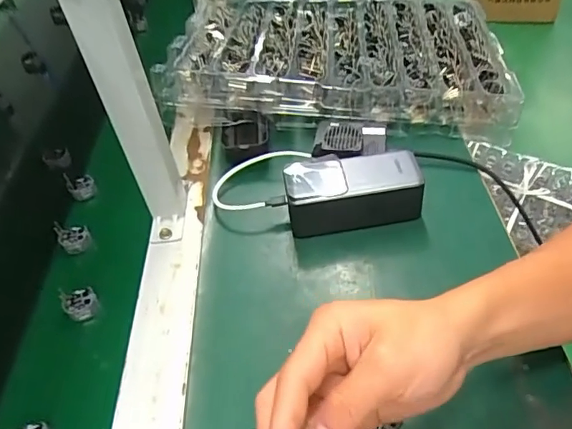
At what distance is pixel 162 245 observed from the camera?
48.9cm

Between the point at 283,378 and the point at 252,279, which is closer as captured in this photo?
the point at 283,378

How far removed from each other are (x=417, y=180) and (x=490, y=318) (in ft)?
0.612

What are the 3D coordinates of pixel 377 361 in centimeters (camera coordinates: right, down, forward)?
(4.6, 7.3, 24.0)

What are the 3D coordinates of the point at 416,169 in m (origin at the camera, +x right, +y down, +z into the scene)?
(0.123, -0.043, 0.447)

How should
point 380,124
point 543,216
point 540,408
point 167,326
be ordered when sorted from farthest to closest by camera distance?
point 543,216, point 380,124, point 167,326, point 540,408

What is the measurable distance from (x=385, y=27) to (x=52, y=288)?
50.1 centimetres

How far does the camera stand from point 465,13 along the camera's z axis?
663mm

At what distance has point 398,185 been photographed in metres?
0.447

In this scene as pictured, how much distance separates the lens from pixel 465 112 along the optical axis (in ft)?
1.765

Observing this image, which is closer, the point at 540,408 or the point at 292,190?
the point at 540,408

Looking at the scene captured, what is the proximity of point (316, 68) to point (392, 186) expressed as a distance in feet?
0.658

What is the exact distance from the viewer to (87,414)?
0.396 metres

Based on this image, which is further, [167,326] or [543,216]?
[543,216]

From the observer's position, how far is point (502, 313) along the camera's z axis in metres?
0.289

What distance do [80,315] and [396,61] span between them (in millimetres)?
429

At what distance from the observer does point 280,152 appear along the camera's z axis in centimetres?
52.8

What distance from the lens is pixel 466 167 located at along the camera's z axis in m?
0.515

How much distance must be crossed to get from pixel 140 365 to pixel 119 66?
22.9cm

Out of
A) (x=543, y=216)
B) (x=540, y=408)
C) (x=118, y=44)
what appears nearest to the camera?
(x=540, y=408)

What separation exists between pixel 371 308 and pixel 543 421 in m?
0.187

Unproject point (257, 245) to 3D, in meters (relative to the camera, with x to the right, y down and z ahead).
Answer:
(-0.025, 0.029, 0.483)

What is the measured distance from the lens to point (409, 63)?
1.884ft
